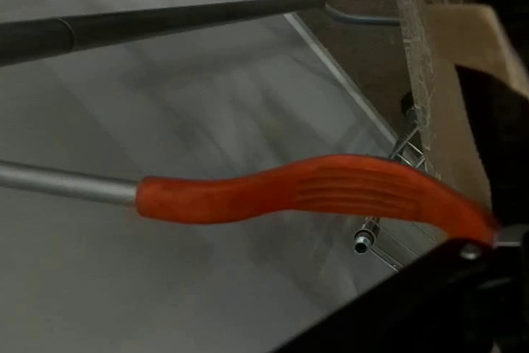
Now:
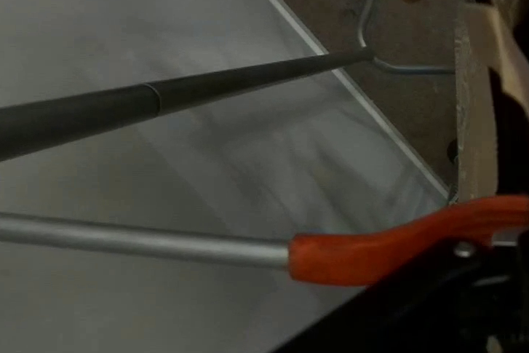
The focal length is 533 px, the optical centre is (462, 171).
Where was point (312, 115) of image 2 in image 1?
[259, 61]
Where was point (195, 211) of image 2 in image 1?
[123, 151]
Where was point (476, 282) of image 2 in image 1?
on the gripper
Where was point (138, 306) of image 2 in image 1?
[57, 240]
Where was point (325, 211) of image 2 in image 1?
[266, 158]
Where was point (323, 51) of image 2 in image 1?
out of view
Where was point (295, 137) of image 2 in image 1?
[239, 83]
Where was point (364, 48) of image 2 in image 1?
out of view
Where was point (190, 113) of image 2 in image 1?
[122, 52]
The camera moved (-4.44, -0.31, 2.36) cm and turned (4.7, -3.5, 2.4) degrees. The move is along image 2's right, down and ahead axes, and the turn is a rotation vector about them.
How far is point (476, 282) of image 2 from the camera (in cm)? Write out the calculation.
In image 1: it moves with the camera, so can't triangulate
Depth by eye ≈ 11.8 cm
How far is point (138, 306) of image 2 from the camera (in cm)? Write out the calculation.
In image 1: (57, 240)
Lens distortion: small
With the camera's turn undone = (57, 240) rotated by (-4.7, 3.5, -2.4) degrees = (105, 297)
Shift in x = 105 − 138 = -33 px
Pixels from centre = 105 − 462 = -357 px
Depth = (focal length × move right − pixels from centre × move ahead) / shift = (533 × (-4.44) − (-357) × 2.36) / (-33) = (-2366.52 − (-842.52)) / (-33) = -1524 / (-33) = 46.2 cm
